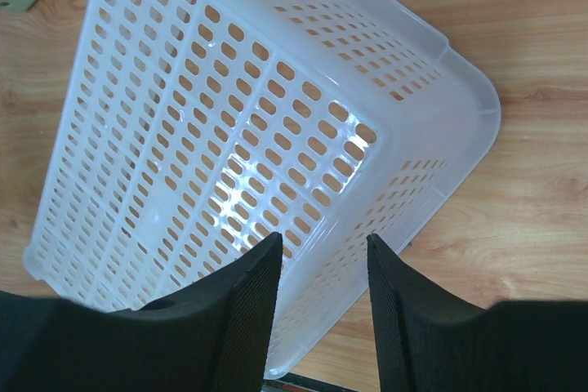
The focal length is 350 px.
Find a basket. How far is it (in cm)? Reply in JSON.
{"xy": [291, 118], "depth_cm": 16.4}
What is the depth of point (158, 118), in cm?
19.5
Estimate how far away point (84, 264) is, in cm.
25.5
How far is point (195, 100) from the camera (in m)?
0.18
